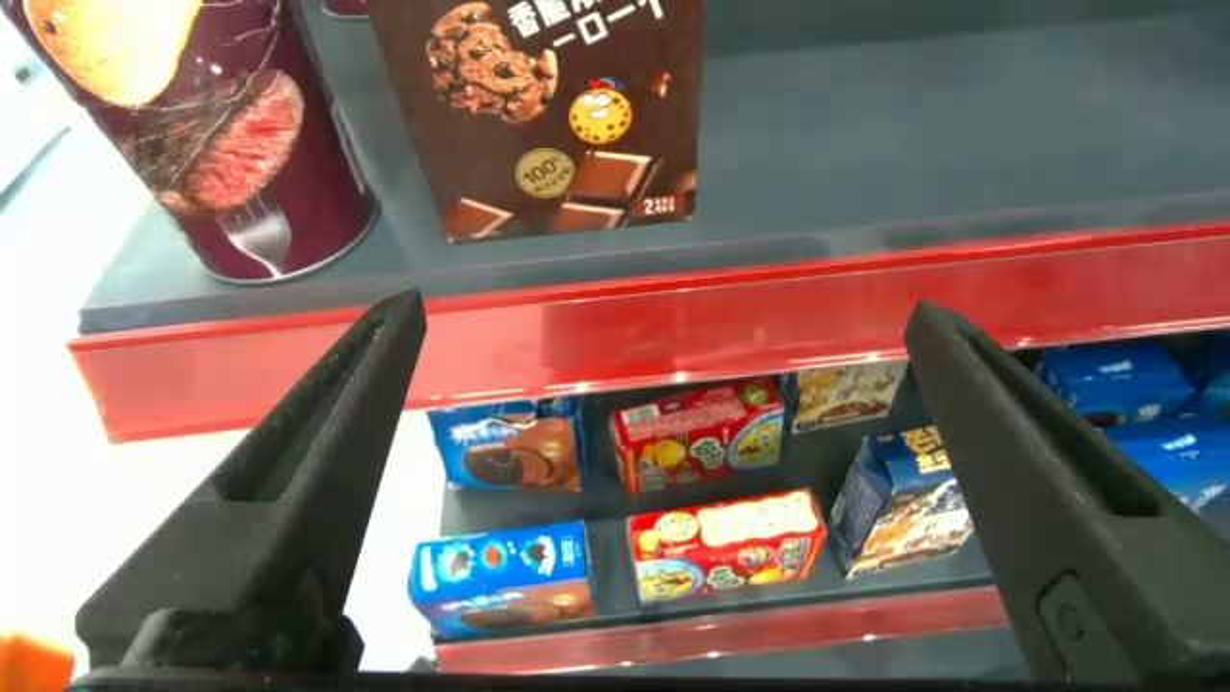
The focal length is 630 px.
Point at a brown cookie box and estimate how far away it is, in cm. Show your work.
Location: (548, 106)
Endpoints: (406, 121), (698, 121)
Size in pixels = 698 − 406 = 292 px
Real size ≈ 8.6 cm
Distance from the camera = focal length × real size ÷ size in pixels = 630 × 8.6 ÷ 292 = 18.6 cm
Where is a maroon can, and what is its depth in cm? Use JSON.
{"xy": [220, 133], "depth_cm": 17.8}
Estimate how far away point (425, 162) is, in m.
0.192
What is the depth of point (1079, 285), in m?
0.209
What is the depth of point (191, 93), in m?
0.169
